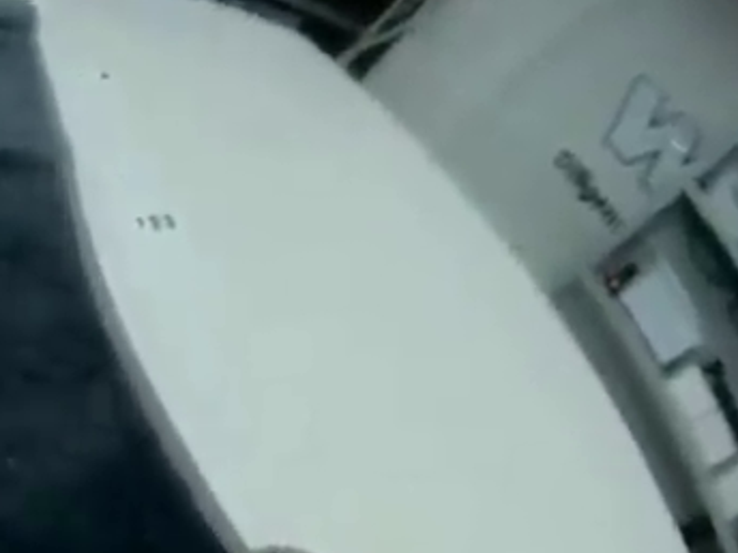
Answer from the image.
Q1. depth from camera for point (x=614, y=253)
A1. 186.8 cm

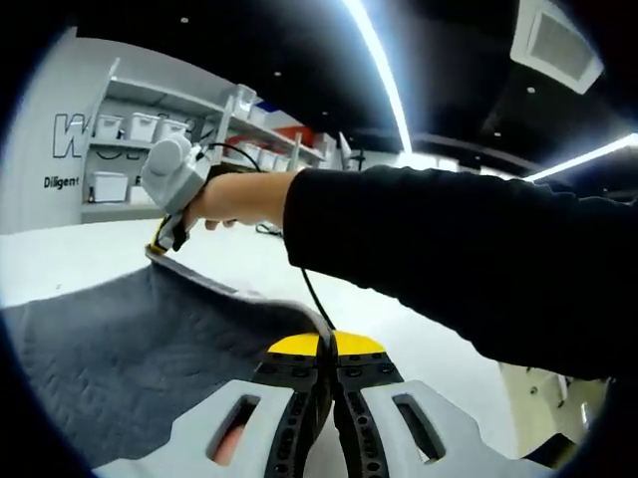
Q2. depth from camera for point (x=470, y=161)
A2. 411.1 cm

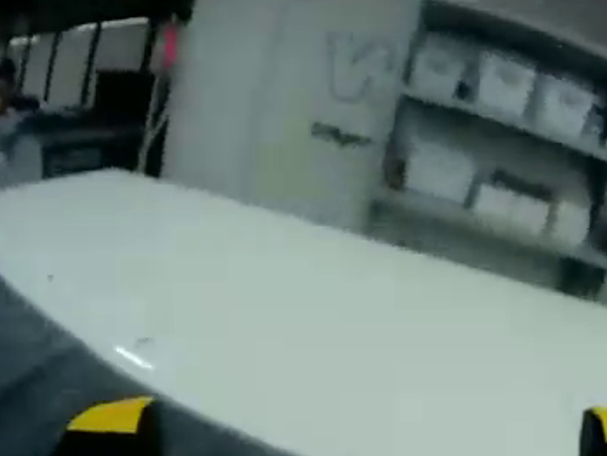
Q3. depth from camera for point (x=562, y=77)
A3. 185.3 cm

